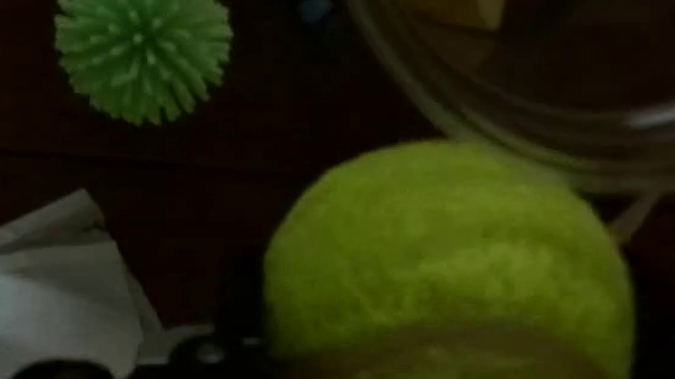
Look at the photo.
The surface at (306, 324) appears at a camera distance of 13.8 cm.
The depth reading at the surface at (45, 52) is 21.3 cm.
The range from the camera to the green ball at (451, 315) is 13.2 cm.
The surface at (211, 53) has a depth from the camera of 19.8 cm.
